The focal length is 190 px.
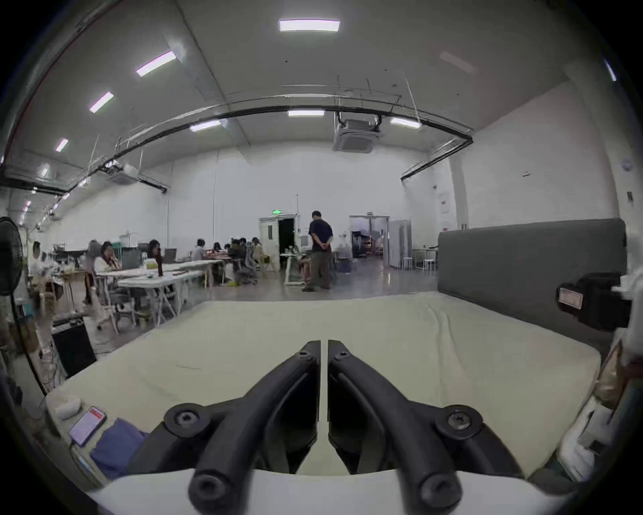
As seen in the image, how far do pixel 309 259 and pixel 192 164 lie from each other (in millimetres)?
7105

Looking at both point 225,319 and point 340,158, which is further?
point 340,158

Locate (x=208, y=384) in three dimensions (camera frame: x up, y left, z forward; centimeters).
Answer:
(-38.8, 35.0, 43.5)

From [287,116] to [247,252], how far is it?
470.7cm

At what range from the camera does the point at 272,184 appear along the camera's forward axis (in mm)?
6952

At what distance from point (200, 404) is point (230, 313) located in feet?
2.71

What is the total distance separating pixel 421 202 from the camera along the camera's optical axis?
753.7cm

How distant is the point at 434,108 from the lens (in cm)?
404.9

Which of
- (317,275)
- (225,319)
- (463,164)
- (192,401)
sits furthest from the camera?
(463,164)

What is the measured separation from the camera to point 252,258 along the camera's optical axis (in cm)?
470.0

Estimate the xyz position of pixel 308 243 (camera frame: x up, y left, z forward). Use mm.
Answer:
(526, 500, 6979)

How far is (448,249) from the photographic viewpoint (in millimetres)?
1288

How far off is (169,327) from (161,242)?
857.8 centimetres

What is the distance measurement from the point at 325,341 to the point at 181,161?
31.845 feet

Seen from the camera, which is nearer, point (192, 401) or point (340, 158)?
point (192, 401)

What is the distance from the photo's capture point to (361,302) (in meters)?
1.33

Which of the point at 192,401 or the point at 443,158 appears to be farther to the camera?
the point at 443,158

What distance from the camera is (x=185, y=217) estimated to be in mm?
6615

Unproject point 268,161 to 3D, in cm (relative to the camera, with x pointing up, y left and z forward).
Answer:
(390.1, 214.7, 685.4)

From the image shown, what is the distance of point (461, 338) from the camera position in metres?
0.64

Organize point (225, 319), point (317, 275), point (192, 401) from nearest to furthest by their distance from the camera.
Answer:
1. point (192, 401)
2. point (225, 319)
3. point (317, 275)

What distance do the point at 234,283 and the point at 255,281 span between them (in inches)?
22.75

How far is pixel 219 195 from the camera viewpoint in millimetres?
6740
